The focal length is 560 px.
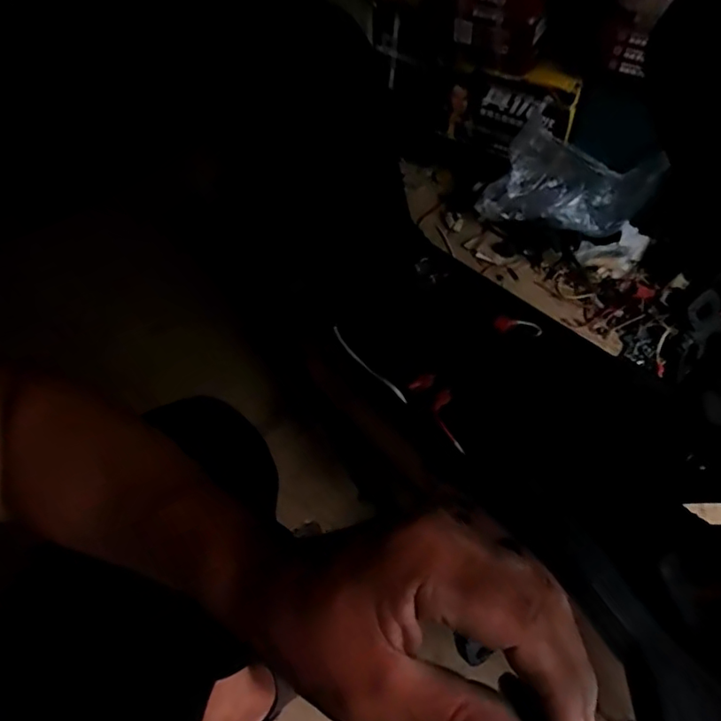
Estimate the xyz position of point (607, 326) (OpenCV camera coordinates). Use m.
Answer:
(0.494, -0.066, 1.139)

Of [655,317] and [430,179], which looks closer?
[655,317]

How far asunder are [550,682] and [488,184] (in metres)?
1.26

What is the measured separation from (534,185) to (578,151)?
105 millimetres

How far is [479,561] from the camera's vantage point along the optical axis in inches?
8.24

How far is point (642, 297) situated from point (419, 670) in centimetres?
111.6

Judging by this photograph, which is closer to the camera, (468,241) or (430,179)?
(468,241)

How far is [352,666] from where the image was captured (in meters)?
0.20

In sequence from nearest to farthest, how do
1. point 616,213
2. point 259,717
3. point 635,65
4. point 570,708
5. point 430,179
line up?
point 570,708 → point 259,717 → point 635,65 → point 616,213 → point 430,179

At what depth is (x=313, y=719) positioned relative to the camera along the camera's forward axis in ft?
2.31

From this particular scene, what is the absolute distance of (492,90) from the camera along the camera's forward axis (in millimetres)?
1268

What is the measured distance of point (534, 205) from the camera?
3.959 feet

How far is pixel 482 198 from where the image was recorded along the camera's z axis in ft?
4.29

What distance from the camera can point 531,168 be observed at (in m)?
1.22

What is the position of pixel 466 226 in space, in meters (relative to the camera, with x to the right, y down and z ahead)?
(0.243, -0.304, 1.319)

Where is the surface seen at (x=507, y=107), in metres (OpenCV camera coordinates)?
(0.319, -0.545, 1.270)

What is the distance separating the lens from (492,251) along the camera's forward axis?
4.198 ft

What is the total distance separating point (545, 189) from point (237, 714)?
1.09 metres

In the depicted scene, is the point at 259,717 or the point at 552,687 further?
the point at 259,717

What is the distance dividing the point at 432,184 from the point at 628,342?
0.65m

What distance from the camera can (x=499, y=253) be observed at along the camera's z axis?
127.6 centimetres

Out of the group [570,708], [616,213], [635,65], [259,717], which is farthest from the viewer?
[616,213]

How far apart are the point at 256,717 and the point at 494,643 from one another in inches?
22.85
